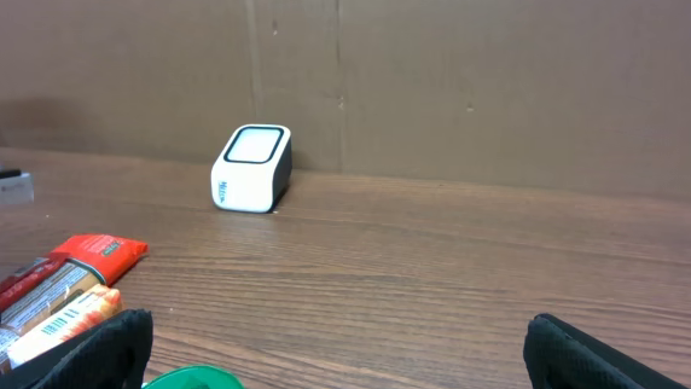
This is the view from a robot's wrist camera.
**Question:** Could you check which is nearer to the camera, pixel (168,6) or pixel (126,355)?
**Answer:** Pixel (126,355).

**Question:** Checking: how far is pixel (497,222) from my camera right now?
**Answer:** 19.8 inches.

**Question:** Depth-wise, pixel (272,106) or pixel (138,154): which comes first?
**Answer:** Pixel (272,106).

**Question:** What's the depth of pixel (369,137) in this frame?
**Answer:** 24.5 inches.

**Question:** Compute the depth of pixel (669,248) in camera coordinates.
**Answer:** 17.6 inches.

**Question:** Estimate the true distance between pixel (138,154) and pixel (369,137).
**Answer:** 18.2 inches.

